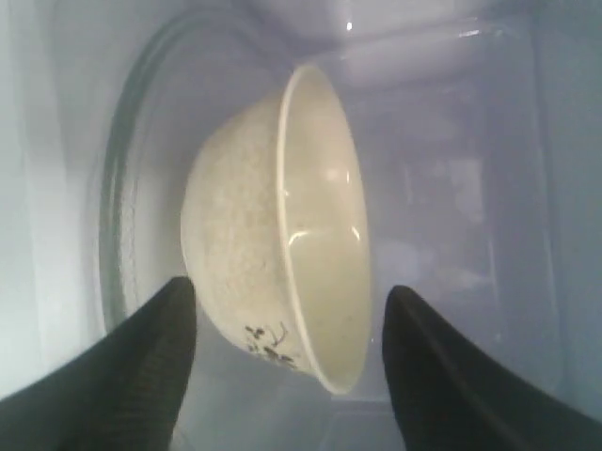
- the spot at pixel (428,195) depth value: 35 cm.
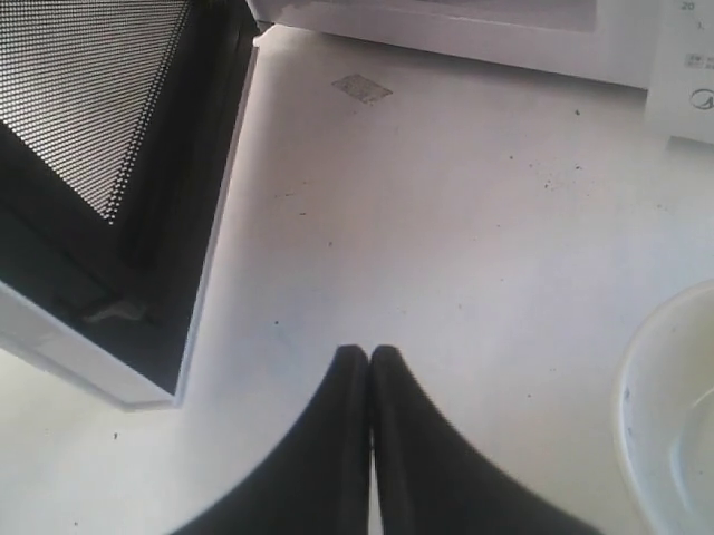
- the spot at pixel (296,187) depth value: 39 cm.
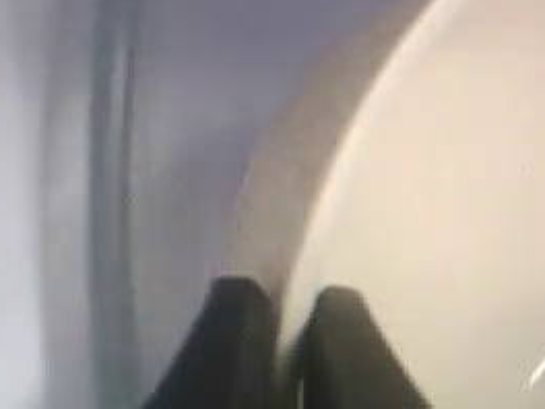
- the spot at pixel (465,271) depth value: 18 cm.
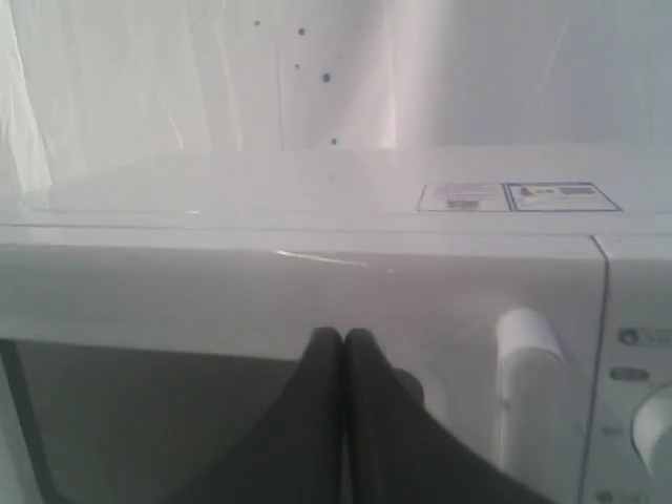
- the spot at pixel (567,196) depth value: 26 cm.
